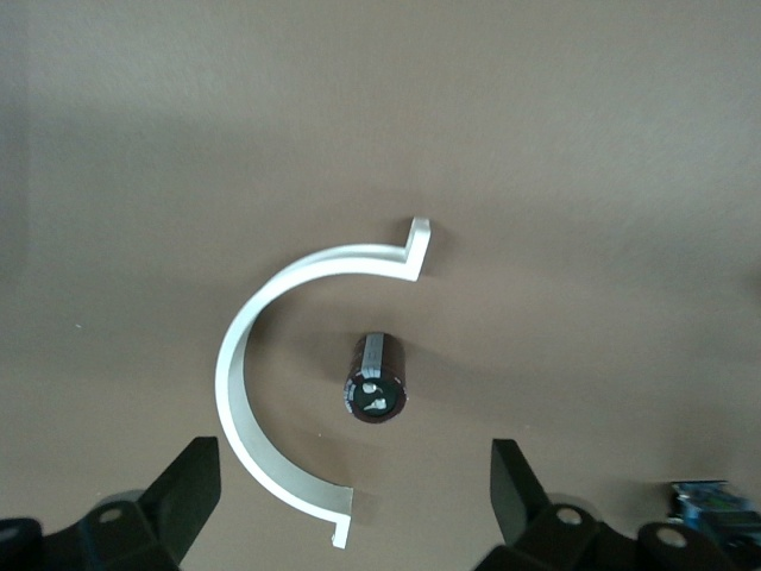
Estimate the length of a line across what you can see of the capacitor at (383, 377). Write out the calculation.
Physical size ~ 2.7 cm
Endpoints: (347, 377), (404, 377)
Apparent size = 404 - 347 = 57 px
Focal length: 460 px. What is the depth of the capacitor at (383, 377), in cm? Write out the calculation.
Depth = focal length * physical size / apparent size = 460 * 2.7 / 57 = 21.8 cm
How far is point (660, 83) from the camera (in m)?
0.215
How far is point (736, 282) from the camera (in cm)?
24.1
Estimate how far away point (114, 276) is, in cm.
25.4
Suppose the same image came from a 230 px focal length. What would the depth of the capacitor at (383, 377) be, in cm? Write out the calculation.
Depth = focal length * physical size / apparent size = 230 * 2.7 / 57 = 10.9 cm
